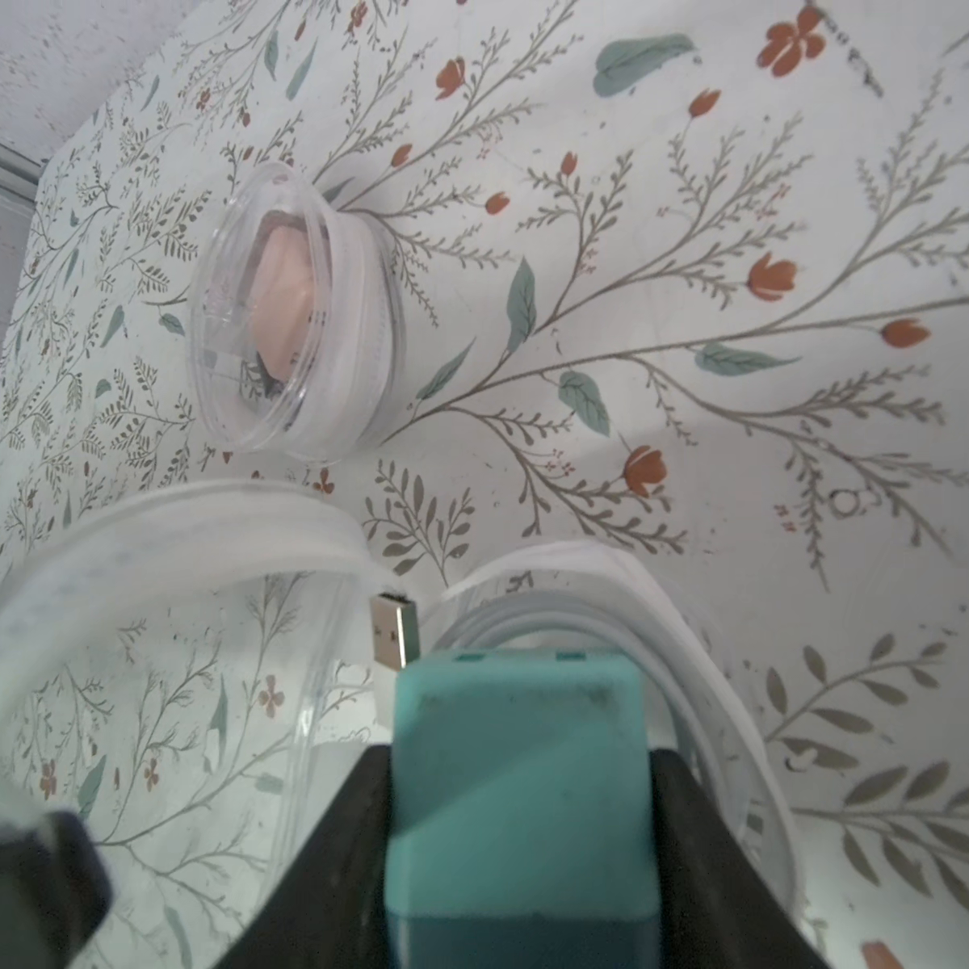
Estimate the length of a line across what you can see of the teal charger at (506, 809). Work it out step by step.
Physical span ≈ 3.7 cm
Endpoints: (392, 809), (652, 809)
Apparent span = 652 − 392 = 260 px
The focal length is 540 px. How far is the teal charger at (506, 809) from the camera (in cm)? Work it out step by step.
Depth = focal length × physical span / apparent span = 540 × 3.7 / 260 = 7.7 cm
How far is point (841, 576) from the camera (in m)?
0.115
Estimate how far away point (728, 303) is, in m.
0.139
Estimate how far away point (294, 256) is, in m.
0.188
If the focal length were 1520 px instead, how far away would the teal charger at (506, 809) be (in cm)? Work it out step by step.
Depth = focal length × physical span / apparent span = 1520 × 3.7 / 260 = 21.6 cm
